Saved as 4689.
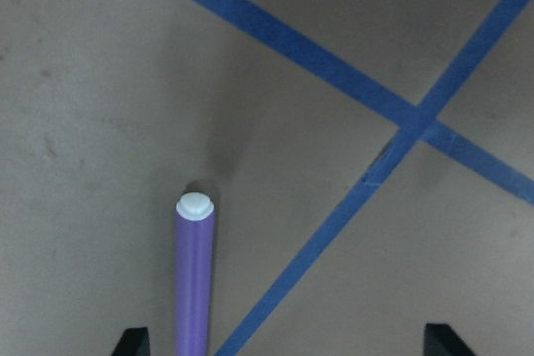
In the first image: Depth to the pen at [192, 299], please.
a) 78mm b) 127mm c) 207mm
c
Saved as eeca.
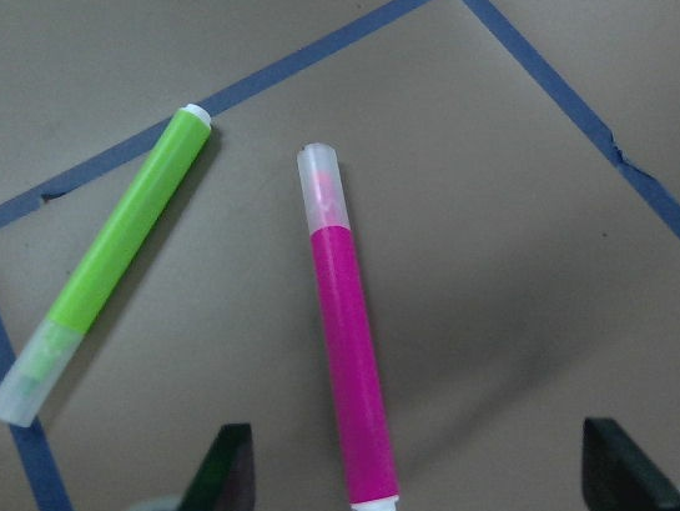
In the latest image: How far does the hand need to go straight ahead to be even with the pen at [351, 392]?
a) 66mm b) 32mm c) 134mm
b
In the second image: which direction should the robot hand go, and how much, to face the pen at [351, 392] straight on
Left: 19mm, up: 0mm.
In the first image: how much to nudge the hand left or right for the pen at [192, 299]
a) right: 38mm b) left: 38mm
b
